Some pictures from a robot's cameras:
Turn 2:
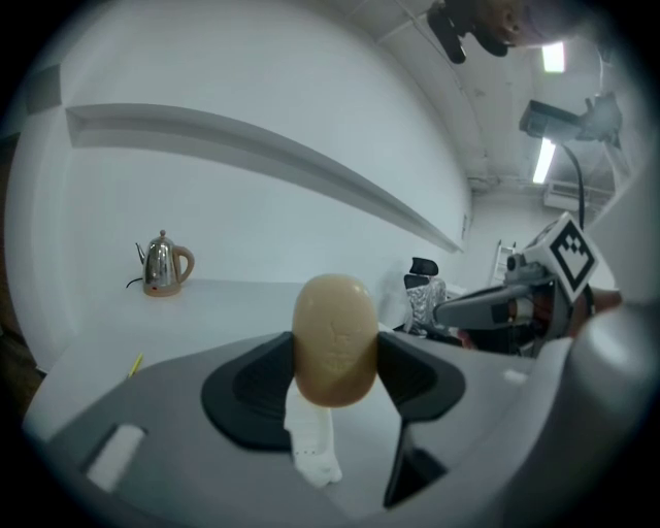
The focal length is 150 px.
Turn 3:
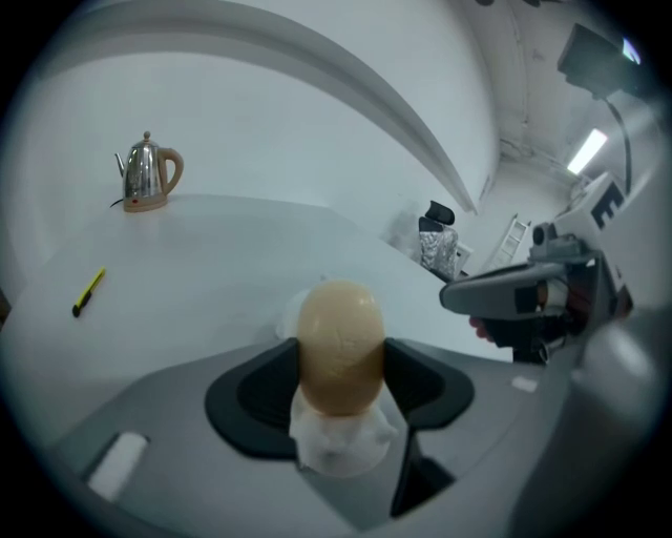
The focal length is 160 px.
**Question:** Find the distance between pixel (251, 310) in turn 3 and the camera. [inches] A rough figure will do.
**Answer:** Roughly 7 inches.

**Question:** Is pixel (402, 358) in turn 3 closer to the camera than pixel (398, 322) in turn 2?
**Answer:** Yes.

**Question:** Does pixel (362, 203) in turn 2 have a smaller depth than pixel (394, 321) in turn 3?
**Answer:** No.

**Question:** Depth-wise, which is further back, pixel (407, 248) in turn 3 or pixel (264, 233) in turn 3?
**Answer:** Pixel (407, 248) in turn 3.

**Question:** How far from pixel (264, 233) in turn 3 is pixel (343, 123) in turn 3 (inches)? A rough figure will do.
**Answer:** Roughly 28 inches.

